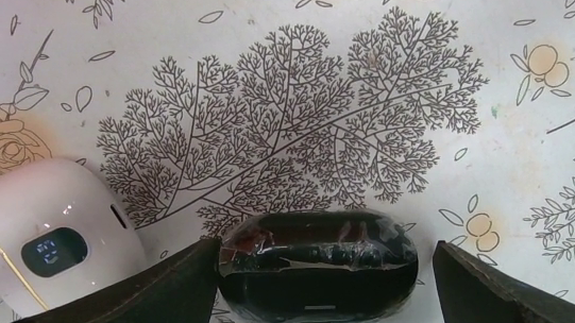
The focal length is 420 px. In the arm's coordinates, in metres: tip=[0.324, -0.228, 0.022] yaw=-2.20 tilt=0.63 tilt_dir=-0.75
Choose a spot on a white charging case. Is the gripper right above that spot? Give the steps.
White charging case: at (68, 239)
Spot straight below the gripper: (326, 250)
Error right in the picture ≈ -0.078 m
Error up in the picture ≈ 0.012 m
Picture right, in the arm's axes = (cos(yaw), sin(yaw)) = (cos(-2.20), sin(-2.20)) = (-0.589, -0.808)
Picture up, in the arm's axes = (-sin(yaw), cos(yaw)) = (0.808, -0.589)
Move = error right · picture right + error up · picture up = -0.078 · (-0.589, -0.808) + 0.012 · (0.808, -0.589) = (0.056, 0.056) m
Goal = tip + move = (0.324, -0.228) + (0.056, 0.056) = (0.380, -0.172) m
Distance to move = √(0.056² + 0.056²) = 0.079 m
Lined up (within 0.02 m)? 0.079 ≥ 0.02, so no
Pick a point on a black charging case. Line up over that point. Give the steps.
Black charging case: at (292, 268)
Spot straight below the gripper: (326, 250)
Error right in the picture ≈ -0.012 m
Error up in the picture ≈ 0.003 m
Picture right, in the arm's axes = (cos(yaw), sin(yaw)) = (cos(-2.20), sin(-2.20)) = (-0.589, -0.808)
Picture up, in the arm's axes = (-sin(yaw), cos(yaw)) = (0.808, -0.589)
Move = error right · picture right + error up · picture up = -0.012 · (-0.589, -0.808) + 0.003 · (0.808, -0.589) = (0.009, 0.008) m
Goal = tip + move = (0.324, -0.228) + (0.009, 0.008) = (0.333, -0.220) m
Distance to move = √(0.009² + 0.008²) = 0.012 m
Lined up already (within 0.02 m)? 0.012 < 0.02, so yes
